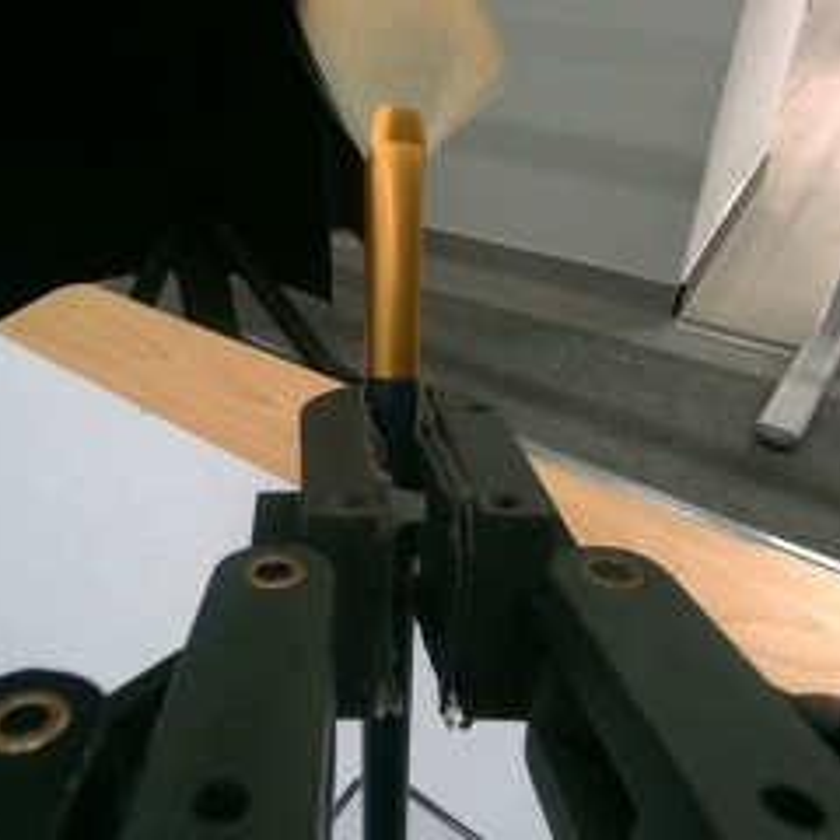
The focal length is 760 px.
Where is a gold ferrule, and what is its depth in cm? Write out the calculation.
Position in the image: (397, 131)
Edge pixels: (390, 376), (397, 107)
Size in the image = √((397 - 390)² + (376 - 107)²) = 269 px
Actual size ≈ 3.4 cm
Distance = focal length × actual size / size in the image = 760 × 3.4 / 269 = 9.6 cm
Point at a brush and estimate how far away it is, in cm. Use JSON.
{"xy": [390, 71], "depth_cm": 9.7}
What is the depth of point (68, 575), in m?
0.339
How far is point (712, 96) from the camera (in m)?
1.322
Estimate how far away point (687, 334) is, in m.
1.534
